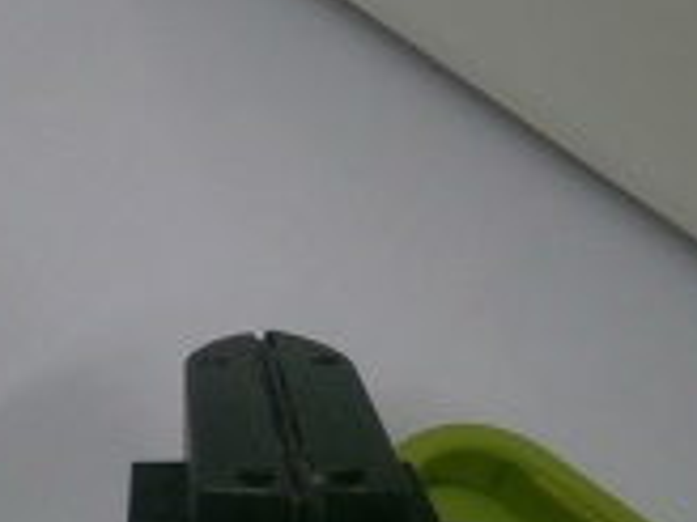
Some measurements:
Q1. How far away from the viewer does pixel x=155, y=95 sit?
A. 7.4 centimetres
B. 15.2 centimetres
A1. B

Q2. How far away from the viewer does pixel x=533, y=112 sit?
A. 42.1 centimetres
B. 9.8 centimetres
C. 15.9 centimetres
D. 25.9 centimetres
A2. C

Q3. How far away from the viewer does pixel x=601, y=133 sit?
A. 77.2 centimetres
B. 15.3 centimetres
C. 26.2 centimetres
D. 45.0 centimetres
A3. B

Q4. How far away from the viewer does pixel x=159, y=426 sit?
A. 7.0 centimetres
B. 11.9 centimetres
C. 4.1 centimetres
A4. B

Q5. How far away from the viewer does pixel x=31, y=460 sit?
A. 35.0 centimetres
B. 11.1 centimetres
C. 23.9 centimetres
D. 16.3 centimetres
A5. B

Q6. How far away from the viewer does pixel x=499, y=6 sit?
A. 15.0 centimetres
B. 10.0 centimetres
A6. A

